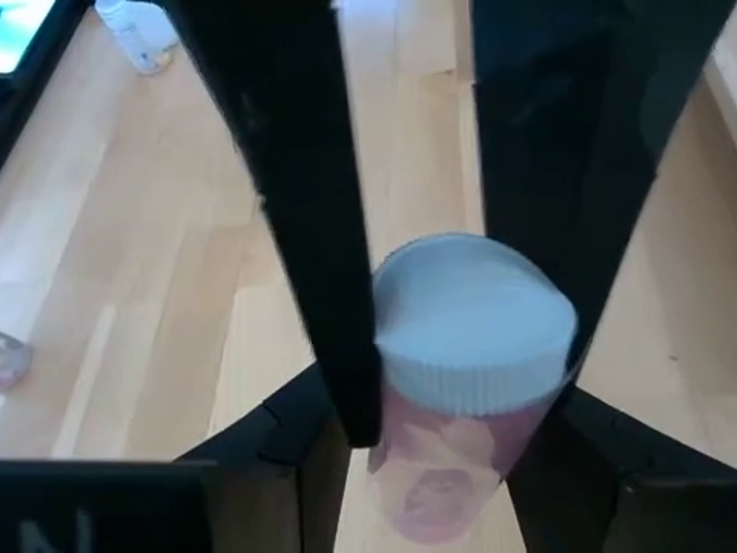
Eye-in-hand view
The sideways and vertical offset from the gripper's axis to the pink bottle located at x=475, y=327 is 0 cm right and 3 cm up.
